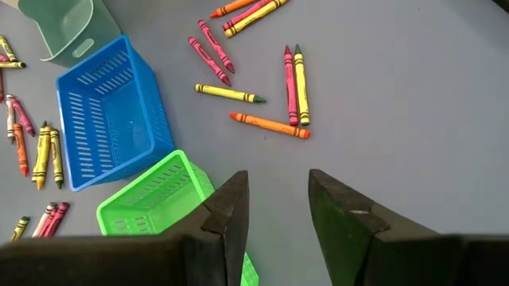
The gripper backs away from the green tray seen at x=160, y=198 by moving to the right.
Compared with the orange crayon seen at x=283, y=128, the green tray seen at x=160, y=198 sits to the left in the photo.
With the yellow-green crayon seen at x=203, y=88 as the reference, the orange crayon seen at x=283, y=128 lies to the right in the picture.
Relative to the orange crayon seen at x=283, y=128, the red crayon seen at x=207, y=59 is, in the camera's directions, 0.086m left, 0.086m up and 0.047m forward.
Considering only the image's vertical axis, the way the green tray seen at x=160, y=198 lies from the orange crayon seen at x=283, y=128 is down.
